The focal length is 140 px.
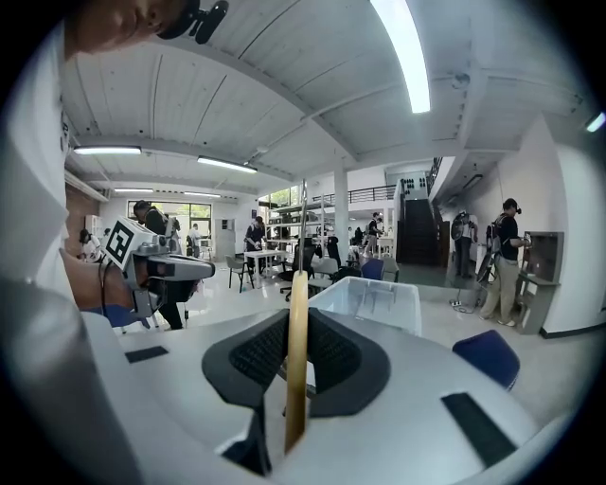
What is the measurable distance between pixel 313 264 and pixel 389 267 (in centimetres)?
135.6

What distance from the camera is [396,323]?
69.8 cm

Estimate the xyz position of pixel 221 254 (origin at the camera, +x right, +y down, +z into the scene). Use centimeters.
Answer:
(-333.3, 62.8, 522.9)

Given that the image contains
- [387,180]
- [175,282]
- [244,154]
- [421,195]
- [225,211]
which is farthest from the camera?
[387,180]

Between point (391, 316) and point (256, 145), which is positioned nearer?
point (391, 316)

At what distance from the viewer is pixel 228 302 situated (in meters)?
2.291

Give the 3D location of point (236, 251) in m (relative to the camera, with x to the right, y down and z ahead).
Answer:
(-2.826, 0.533, 5.582)

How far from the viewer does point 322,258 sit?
9.044 feet

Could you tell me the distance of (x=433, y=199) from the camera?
14.493ft

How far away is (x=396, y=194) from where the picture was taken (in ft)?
13.694

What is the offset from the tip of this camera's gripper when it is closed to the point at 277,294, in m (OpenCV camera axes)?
(-0.529, 1.075, 2.659)

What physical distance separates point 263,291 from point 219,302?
92.0 centimetres

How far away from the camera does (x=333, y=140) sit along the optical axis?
199.6 centimetres

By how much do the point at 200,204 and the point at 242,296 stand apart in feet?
14.319

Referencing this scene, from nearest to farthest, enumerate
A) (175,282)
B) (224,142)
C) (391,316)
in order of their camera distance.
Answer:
(175,282) < (391,316) < (224,142)

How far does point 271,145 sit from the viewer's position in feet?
7.849

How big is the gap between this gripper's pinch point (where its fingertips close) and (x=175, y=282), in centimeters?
23.0

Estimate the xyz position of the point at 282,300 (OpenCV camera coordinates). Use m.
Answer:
(-0.399, 1.146, 2.492)

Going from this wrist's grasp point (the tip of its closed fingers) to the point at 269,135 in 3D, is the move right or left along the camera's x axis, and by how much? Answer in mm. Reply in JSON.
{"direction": "left", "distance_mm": 591}

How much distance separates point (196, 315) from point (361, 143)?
4.113 m

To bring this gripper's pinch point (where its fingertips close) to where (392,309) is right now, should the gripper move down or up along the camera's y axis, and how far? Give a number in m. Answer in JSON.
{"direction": "down", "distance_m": 0.369}

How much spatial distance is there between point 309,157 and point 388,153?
1.677 m

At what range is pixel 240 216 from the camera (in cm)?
567.3

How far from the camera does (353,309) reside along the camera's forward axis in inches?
34.80

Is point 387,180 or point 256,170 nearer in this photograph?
point 256,170

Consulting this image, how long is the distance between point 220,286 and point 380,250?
4.752 metres

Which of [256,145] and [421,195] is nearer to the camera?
[256,145]
